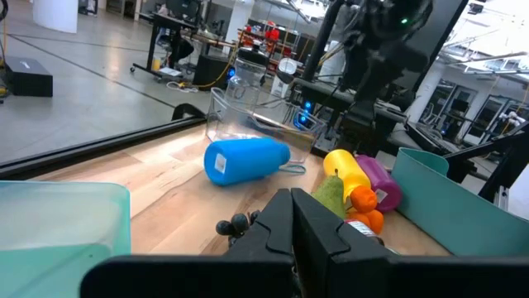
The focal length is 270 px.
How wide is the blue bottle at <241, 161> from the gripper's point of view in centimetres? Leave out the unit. 7.1
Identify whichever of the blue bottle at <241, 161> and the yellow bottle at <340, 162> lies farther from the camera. yellow bottle
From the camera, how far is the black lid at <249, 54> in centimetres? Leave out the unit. 57.6
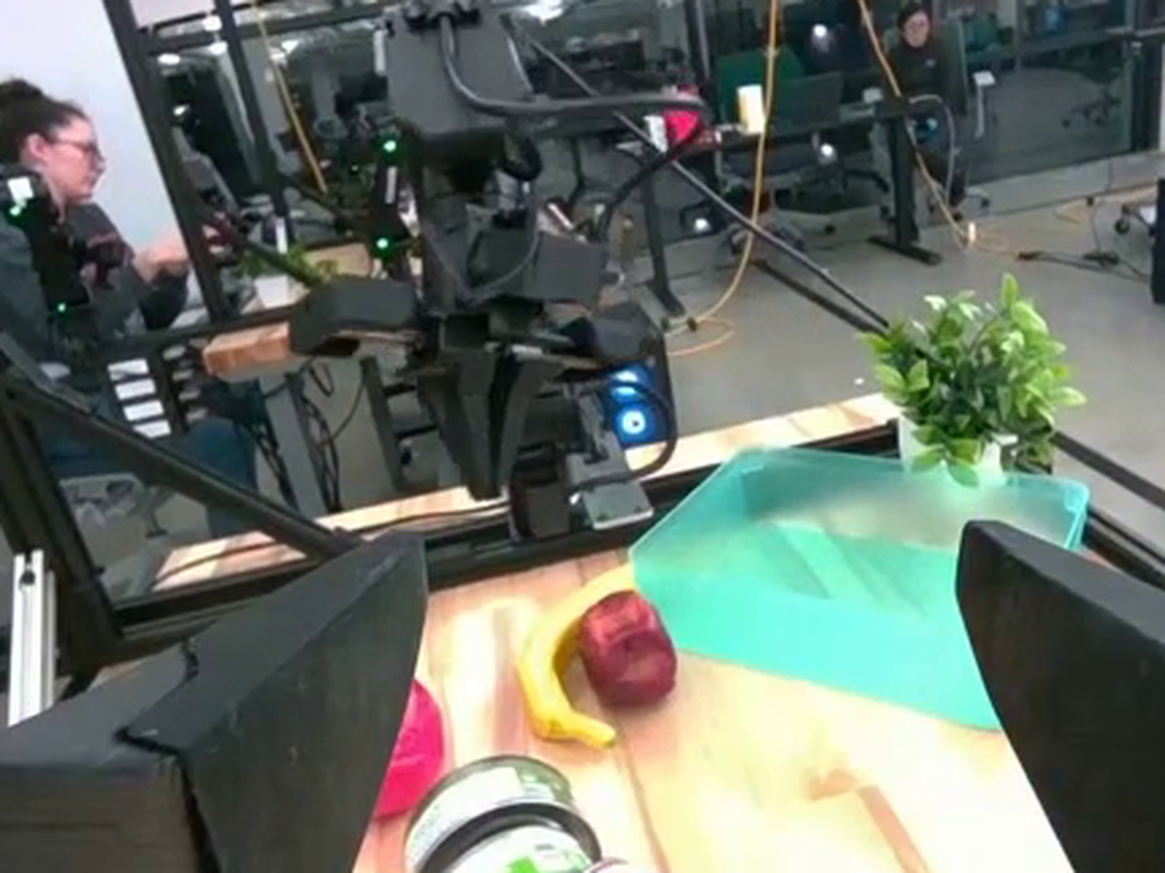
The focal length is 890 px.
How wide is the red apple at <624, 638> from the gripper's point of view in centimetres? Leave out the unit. 5.4
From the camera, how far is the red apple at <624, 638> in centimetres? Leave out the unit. 52.2
